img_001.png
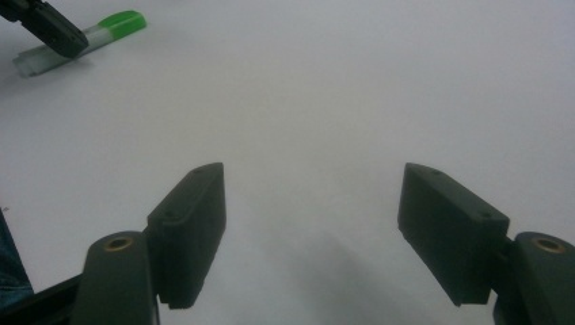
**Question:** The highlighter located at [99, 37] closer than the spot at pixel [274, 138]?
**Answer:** No

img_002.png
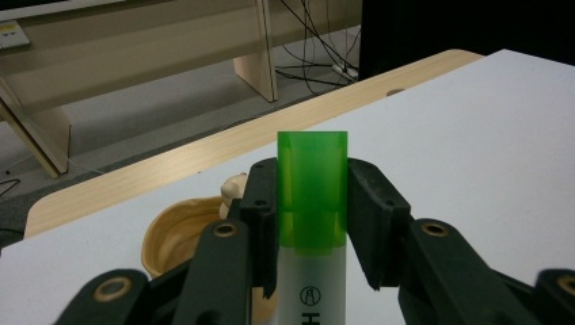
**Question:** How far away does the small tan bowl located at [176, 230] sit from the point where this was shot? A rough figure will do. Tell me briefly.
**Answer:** Looks like 21 centimetres.

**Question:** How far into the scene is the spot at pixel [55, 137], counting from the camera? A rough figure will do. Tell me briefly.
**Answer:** It's roughly 149 centimetres from the lens.

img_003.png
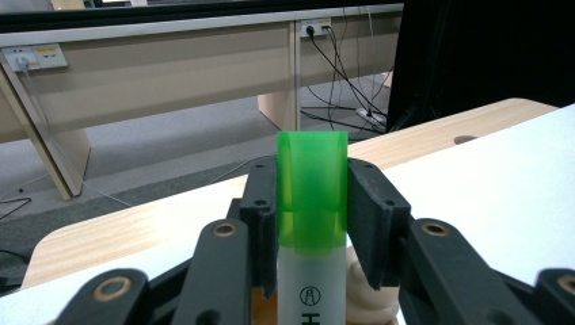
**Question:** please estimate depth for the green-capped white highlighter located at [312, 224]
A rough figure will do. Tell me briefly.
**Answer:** Approximately 9 centimetres.

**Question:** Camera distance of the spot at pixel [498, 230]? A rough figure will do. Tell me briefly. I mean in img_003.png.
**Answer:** Its depth is about 26 centimetres.

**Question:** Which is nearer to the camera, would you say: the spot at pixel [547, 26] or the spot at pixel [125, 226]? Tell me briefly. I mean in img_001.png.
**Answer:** That's the spot at pixel [125, 226].

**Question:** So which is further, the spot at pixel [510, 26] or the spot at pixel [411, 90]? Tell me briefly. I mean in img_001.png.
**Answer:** Farther: the spot at pixel [510, 26]

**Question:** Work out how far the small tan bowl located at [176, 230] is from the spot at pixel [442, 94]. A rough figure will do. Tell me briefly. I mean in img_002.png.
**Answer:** Just about 43 centimetres.

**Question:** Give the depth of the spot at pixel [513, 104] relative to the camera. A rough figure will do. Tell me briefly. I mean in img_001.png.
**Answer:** Around 20 centimetres.

